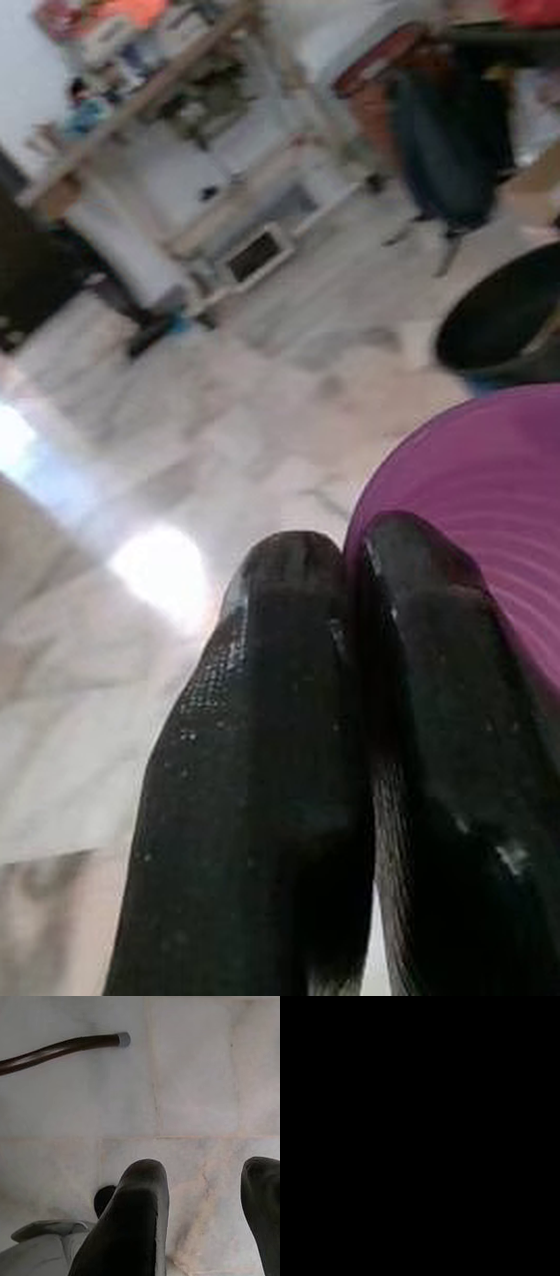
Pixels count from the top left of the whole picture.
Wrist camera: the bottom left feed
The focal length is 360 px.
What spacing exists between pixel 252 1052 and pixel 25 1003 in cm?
46.2

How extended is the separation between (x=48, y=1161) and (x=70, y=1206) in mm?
95

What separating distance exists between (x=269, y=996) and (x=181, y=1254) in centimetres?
52.1

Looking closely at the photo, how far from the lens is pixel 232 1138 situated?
658 mm

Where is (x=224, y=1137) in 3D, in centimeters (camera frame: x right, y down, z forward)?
(16.0, 0.3, 65.9)

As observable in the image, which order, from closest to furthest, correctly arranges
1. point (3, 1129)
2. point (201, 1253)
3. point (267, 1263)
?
point (267, 1263), point (201, 1253), point (3, 1129)

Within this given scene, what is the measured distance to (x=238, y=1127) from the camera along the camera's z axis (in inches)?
25.94

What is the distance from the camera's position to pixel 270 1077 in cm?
66.1

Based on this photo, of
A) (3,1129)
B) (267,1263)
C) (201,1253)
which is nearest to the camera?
(267,1263)

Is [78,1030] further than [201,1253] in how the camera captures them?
Yes

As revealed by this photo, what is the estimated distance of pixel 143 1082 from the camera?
2.260 feet

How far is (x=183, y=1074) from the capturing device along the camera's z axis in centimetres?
68.2

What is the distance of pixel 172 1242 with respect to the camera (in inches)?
25.64

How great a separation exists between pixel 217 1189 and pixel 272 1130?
0.15 metres

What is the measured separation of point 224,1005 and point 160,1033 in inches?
5.41

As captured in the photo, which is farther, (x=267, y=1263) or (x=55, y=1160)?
(x=55, y=1160)

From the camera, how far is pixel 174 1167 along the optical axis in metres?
0.66

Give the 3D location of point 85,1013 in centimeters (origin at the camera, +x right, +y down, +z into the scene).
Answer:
(-10.8, -24.3, 71.9)

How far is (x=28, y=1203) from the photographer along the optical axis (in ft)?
2.27

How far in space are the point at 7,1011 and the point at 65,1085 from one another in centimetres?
19.9

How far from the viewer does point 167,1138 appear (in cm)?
67.2

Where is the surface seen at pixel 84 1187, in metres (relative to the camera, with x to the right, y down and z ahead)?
(-0.105, 0.099, 0.681)

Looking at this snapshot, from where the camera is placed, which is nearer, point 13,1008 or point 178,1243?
point 178,1243
